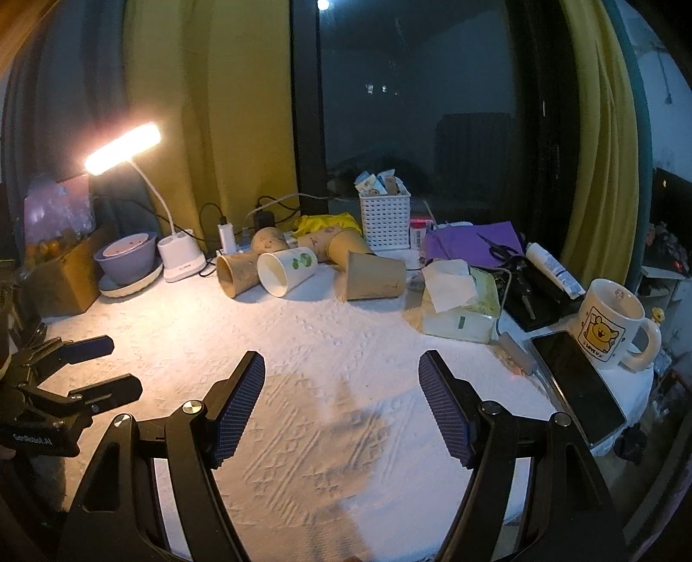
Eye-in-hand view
Q1. Looking at the white basket at (385, 215), how wide is it?
A1. 98 mm

Q2. For this photo, is the brown paper cup at (236, 270) or the white basket at (385, 215) closer to the camera?
A2. The brown paper cup

